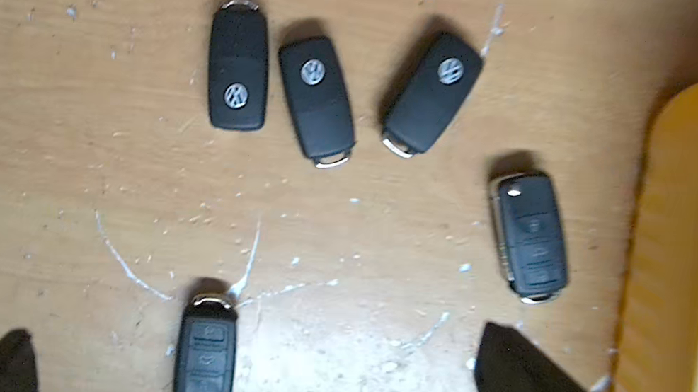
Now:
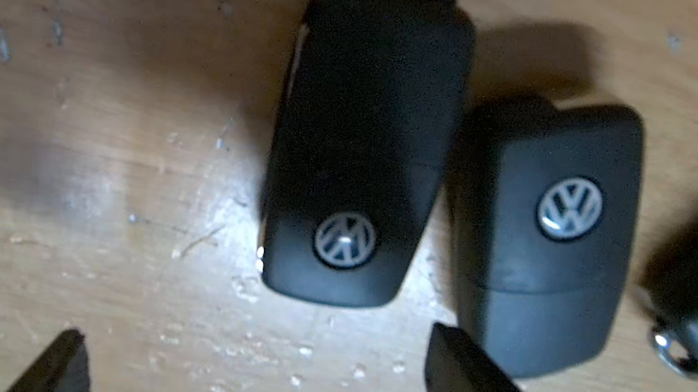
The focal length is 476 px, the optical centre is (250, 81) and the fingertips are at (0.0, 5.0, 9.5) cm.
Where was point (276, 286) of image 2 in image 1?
[215, 122]
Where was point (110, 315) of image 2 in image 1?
[153, 168]
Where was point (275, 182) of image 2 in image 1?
[209, 79]
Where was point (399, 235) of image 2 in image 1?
[256, 91]
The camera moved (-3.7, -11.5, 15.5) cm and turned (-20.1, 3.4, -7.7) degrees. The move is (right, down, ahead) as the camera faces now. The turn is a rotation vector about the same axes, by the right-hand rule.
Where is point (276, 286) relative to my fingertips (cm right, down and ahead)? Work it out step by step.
Same point in image 1: (215, 122)
Lens distortion: small
Without the rotation = (215, 122) rotated by (20.1, -3.4, 7.7) degrees = (191, -55)
Parallax in y = -55 - 286 = -341 px
Pixels from centre = -55 - 81 = -136 px
Depth = (focal length * move down - pixels from centre * move ahead) / parallax = (476 * (-11.5) - (-136) * 15.5) / (-341) = (-5474 - (-2108)) / (-341) = -3366 / (-341) = 9.9 cm
Right of the camera: about 0.5 cm
Down from the camera: about 4.0 cm
From the fingertips = (right, down, depth) - fingertips = (0.5, 4.0, 9.9) - (0.0, 5.0, 9.5) = (0.5, -1.0, 0.4) cm
Between the fingers? maybe
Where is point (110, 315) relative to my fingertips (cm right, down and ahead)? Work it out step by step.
Same point in image 1: (153, 168)
Lens distortion: small
Without the rotation = (153, 168) rotated by (20.1, -3.4, 7.7) degrees = (123, -16)
Parallax in y = -16 - 315 = -331 px
Pixels from centre = -16 - 81 = -97 px
Depth = (focal length * move down - pixels from centre * move ahead) / parallax = (476 * (-11.5) - (-97) * 15.5) / (-331) = (-5474 - (-1503.5)) / (-331) = -3970.5 / (-331) = 12.0 cm
Right of the camera: about -3.5 cm
Down from the camera: about 5.6 cm
From the fingertips = (right, down, depth) - fingertips = (-3.5, 5.6, 12.0) - (0.0, 5.0, 9.5) = (-3.5, 0.6, 2.5) cm
Between the fingers? no
